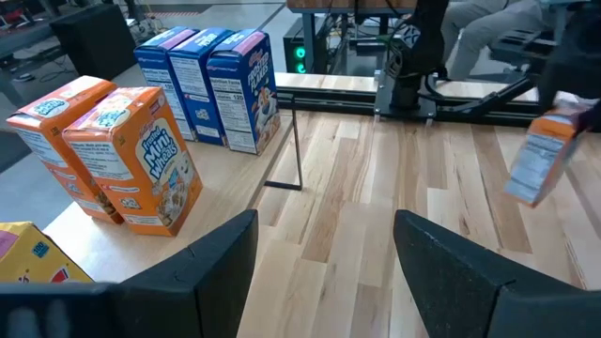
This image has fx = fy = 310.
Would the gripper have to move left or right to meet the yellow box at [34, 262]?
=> left
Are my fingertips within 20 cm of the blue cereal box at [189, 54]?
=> no
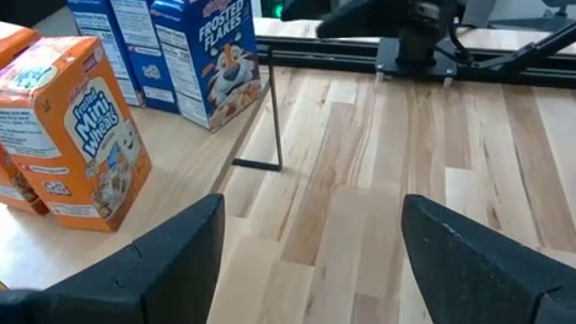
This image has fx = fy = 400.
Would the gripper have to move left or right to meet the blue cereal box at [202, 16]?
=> left
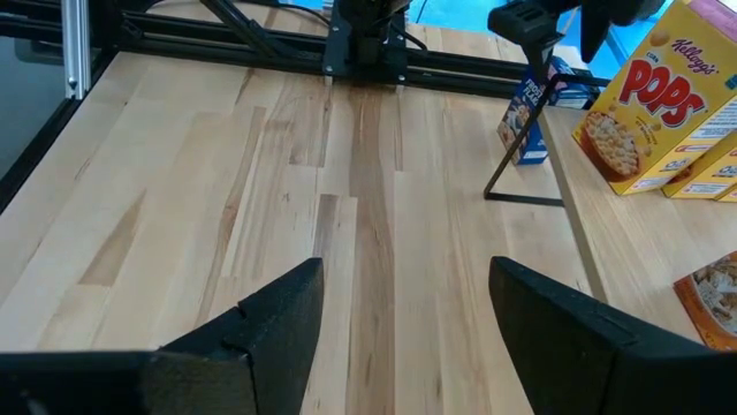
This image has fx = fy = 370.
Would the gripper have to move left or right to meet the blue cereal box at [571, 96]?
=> right
